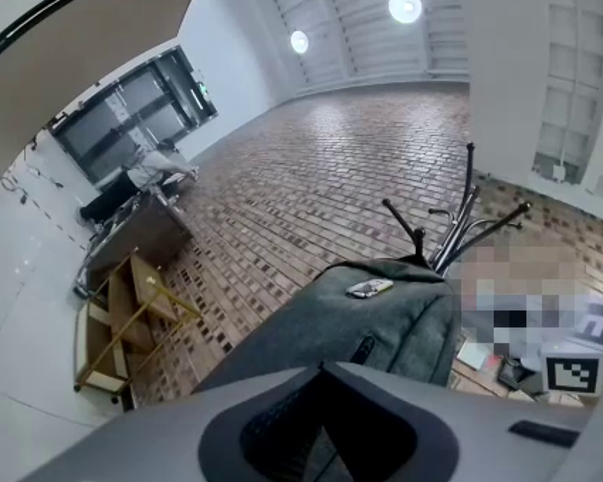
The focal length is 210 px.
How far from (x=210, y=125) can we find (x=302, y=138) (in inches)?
113.33

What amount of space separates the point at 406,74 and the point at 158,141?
481.8 cm

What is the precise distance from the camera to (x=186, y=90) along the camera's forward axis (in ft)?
11.77

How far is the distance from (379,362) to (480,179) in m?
1.39

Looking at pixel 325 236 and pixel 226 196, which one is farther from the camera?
pixel 226 196

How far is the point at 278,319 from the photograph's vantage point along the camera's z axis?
0.30m

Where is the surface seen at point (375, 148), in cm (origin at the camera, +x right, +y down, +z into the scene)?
(60.7, -79.4, 168.5)

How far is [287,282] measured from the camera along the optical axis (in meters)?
1.05

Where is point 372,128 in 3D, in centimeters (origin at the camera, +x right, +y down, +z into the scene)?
(70.3, -116.5, 200.7)

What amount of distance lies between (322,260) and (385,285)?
0.78 m

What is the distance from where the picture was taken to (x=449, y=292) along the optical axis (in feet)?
0.73

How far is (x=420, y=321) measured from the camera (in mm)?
206

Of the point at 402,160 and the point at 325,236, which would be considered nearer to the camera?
the point at 325,236

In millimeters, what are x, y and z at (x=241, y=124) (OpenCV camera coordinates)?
(-1358, -2659, 4546)

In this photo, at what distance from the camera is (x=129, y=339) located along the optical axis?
2.910 feet

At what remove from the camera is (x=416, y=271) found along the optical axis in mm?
289

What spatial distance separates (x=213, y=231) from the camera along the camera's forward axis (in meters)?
1.69

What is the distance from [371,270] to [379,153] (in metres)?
1.55

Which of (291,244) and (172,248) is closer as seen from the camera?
(291,244)

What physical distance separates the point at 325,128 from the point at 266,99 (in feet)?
10.42

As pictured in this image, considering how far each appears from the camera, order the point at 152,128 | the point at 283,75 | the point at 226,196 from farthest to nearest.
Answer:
the point at 283,75, the point at 152,128, the point at 226,196

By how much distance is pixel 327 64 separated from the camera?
13.816ft

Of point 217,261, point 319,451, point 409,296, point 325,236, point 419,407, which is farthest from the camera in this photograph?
point 217,261
